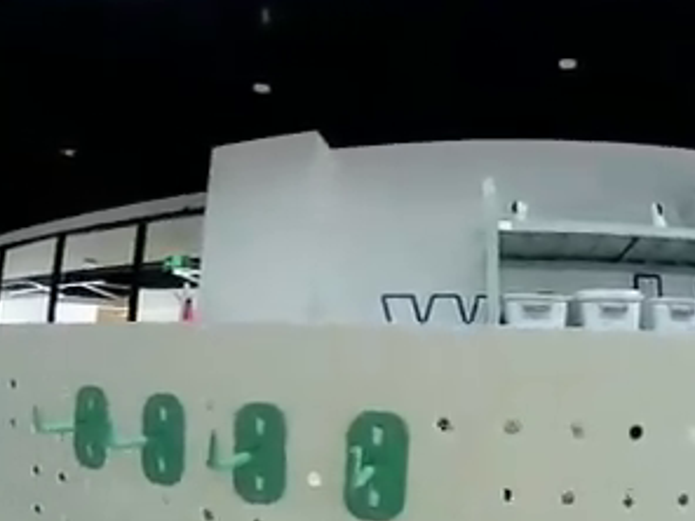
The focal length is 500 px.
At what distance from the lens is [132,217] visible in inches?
158.05

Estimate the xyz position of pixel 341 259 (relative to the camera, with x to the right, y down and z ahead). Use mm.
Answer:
(-33, -7, 2895)

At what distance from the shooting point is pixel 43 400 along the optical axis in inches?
9.52

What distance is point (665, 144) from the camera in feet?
8.532

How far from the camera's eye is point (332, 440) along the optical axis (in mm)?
192

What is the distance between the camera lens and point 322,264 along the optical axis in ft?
9.543

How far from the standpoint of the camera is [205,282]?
2.962 m

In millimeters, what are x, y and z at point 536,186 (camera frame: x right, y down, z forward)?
(1077, -451, 2686)

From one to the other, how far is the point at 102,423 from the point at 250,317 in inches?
104.85

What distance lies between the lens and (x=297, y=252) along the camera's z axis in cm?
288.7

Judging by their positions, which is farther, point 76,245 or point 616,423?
point 76,245

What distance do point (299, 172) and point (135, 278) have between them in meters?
1.857

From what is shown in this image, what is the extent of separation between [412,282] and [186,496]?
8.494 feet

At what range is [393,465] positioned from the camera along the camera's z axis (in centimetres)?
18.3

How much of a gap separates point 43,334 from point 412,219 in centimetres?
267.3

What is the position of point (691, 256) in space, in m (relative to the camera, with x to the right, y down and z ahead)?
(1.794, -0.113, 2.147)

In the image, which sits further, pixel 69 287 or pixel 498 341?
pixel 69 287

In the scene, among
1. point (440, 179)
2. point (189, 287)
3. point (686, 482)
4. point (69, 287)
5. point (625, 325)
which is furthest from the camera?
point (69, 287)

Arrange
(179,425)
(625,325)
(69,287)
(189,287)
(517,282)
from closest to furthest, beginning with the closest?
(179,425), (625,325), (517,282), (189,287), (69,287)

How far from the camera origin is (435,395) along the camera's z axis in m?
0.186

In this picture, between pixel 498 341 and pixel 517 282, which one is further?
pixel 517 282

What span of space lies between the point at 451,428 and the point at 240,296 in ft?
9.157

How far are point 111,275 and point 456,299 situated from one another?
295.3 cm
